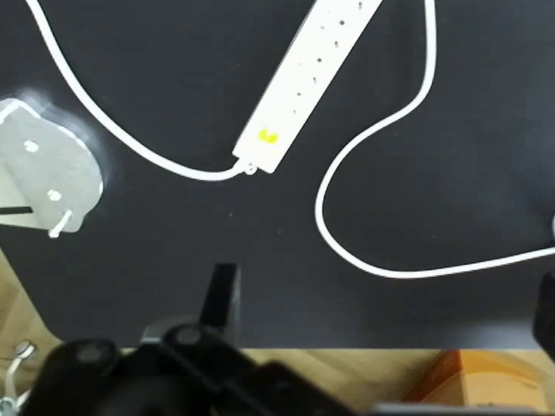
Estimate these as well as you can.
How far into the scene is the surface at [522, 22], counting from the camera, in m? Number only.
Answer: 0.514
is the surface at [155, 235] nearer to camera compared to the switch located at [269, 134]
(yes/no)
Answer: No
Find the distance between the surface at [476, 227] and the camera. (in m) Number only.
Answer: 0.658
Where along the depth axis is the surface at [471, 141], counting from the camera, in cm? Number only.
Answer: 59.3
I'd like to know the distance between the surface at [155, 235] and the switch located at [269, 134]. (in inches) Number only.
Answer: 9.7
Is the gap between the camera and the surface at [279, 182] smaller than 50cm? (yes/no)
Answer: No
